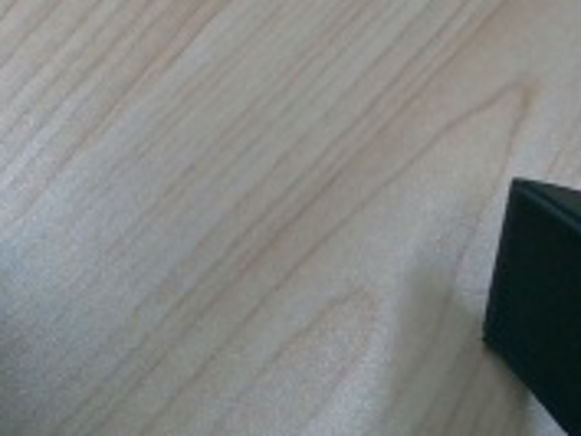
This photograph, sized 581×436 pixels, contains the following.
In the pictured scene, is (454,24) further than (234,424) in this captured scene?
Yes

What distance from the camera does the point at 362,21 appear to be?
13.3cm

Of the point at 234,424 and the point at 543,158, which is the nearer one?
the point at 234,424

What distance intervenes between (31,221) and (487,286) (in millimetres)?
70

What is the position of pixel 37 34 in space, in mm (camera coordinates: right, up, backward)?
(-44, 33, -120)

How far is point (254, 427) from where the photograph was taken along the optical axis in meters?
0.10

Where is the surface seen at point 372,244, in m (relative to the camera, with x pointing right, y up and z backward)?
(0.012, -0.004, -0.114)

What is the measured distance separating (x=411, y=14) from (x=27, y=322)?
8.7 centimetres

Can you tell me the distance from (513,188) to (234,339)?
4.2 cm

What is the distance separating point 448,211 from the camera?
0.12 m

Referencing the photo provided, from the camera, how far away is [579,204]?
0.09 meters

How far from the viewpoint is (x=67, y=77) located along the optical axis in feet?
0.38

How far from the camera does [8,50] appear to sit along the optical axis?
11.7cm

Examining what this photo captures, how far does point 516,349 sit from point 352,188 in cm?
3.4

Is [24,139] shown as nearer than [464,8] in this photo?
Yes

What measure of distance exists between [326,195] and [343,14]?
0.122 ft

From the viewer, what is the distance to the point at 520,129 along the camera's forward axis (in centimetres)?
12.8

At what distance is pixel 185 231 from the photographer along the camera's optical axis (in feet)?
0.36

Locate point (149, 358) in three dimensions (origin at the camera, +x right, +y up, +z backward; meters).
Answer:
(-0.020, -0.020, -0.100)

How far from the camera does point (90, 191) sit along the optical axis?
10.9 centimetres

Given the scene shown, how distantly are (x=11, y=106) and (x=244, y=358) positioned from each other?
0.185 ft
